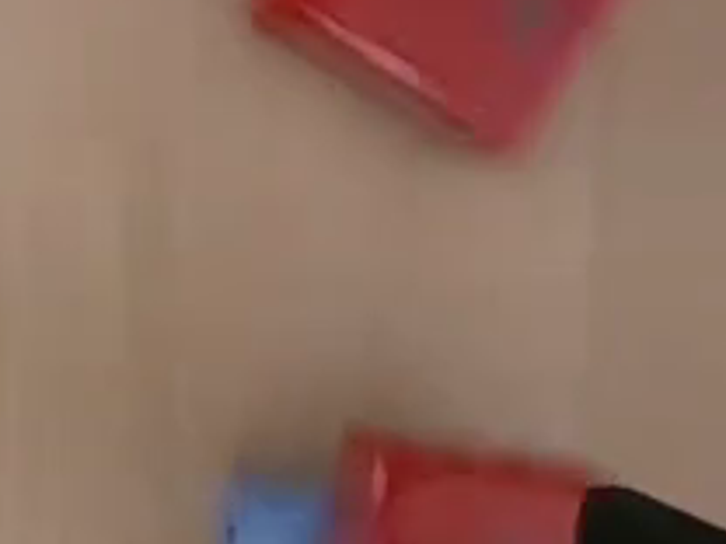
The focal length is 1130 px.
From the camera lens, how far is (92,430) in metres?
0.220

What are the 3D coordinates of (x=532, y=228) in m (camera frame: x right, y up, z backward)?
(0.033, 0.009, -0.243)

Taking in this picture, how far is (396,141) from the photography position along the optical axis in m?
0.234

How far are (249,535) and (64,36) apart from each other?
0.102 m

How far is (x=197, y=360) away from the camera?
22.5 cm

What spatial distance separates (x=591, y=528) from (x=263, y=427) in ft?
0.422

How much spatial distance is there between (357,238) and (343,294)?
0.012 meters

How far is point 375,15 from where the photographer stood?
202mm

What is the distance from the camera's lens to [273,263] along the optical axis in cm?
22.8

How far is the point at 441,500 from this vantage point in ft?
0.606

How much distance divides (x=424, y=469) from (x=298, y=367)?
53mm

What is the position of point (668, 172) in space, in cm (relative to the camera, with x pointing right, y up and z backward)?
(6.1, 2.0, -25.0)

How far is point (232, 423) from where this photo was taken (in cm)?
22.8

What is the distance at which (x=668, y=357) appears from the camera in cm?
25.3

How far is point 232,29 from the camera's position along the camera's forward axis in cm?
22.3

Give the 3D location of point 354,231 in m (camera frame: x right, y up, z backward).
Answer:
(-0.003, 0.008, -0.233)
